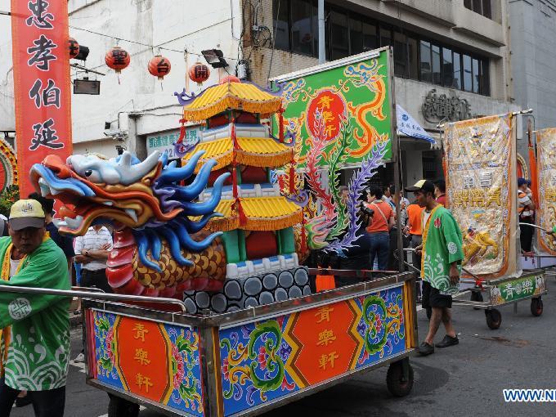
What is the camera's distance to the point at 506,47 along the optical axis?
20712mm

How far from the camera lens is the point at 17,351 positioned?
2930mm

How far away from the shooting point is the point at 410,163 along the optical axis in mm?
18111

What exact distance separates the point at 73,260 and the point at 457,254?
13.3 ft

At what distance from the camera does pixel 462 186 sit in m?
8.47

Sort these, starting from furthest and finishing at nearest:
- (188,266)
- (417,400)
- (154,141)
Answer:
(154,141), (417,400), (188,266)

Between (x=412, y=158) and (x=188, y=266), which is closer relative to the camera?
(x=188, y=266)

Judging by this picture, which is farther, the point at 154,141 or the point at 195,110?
the point at 154,141

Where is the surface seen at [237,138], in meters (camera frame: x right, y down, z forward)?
(-0.29, -0.50, 4.06)

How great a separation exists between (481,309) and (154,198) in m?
5.62

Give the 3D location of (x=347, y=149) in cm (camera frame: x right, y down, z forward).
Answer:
(60, -51, 489)

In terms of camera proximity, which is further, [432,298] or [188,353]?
[432,298]

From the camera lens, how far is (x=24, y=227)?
286 cm

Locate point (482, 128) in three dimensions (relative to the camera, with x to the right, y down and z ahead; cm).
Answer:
(295, -115, 822)

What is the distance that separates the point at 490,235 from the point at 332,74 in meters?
4.16

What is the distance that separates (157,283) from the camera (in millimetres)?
3521

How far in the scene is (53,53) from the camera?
8.02 meters

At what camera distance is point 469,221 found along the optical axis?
329 inches

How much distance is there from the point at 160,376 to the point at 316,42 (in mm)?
11629

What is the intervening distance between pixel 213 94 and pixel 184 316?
5.82ft

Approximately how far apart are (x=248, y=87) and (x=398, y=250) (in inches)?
70.7

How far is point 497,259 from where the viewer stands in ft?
26.0

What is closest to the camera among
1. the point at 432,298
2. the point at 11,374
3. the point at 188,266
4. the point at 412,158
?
the point at 11,374
